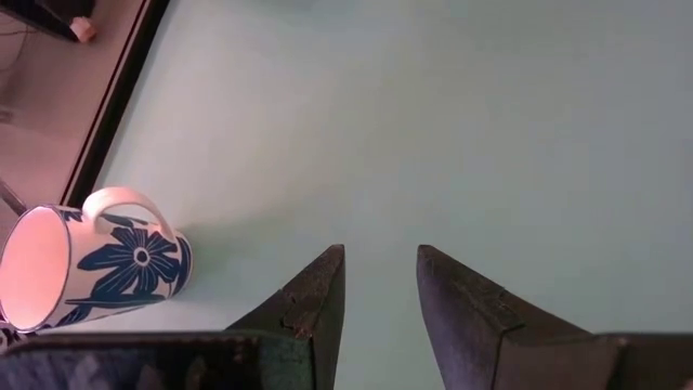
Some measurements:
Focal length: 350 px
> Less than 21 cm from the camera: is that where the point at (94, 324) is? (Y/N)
N.
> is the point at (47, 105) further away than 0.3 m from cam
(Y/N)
Y.
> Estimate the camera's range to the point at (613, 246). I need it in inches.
7.7 in.
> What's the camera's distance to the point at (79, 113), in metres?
0.422 m.
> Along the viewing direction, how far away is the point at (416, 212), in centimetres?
24.4 cm.
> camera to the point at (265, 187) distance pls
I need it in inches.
11.7 in.
